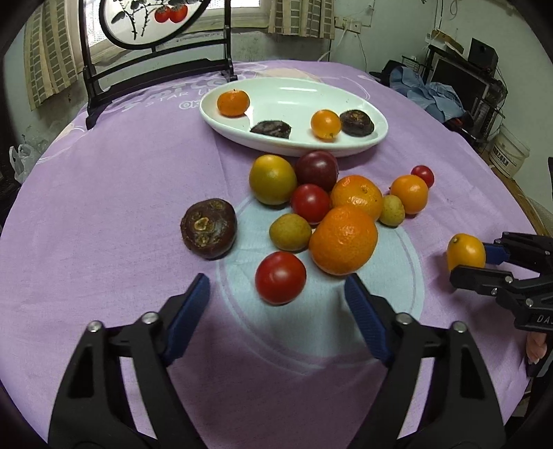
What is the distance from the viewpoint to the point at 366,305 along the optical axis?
0.083 m

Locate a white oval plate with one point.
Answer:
(366, 140)

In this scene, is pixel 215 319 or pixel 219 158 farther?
pixel 219 158

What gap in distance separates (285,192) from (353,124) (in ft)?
0.498

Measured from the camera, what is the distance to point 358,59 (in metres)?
0.970

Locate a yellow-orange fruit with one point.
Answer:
(465,254)

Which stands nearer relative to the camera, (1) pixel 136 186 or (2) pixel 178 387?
(2) pixel 178 387

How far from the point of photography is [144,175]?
0.619 feet

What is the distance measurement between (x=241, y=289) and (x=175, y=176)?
129 mm

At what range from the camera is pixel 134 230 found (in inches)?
5.83

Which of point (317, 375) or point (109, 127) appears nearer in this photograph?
point (317, 375)

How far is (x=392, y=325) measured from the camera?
67 mm

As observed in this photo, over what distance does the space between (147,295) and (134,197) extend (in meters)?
0.101

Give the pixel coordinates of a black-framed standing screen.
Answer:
[152,45]

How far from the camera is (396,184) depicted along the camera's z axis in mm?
165

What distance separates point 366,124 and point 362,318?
233 mm

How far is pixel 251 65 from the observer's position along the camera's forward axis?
1.542 feet

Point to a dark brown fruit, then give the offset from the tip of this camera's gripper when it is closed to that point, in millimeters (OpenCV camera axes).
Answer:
[209, 228], offset (-43, -29, 4)

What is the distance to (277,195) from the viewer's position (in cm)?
15.9

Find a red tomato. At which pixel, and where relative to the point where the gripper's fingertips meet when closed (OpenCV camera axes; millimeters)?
(281, 277), offset (3, -3, -17)

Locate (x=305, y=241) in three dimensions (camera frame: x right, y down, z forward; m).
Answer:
(0.019, 0.015, 0.139)

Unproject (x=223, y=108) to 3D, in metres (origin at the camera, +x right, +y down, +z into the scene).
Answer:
(-0.068, -0.144, 0.243)

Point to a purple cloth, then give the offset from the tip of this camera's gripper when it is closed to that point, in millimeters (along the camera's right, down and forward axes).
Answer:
(104,207), offset (-169, -46, 28)
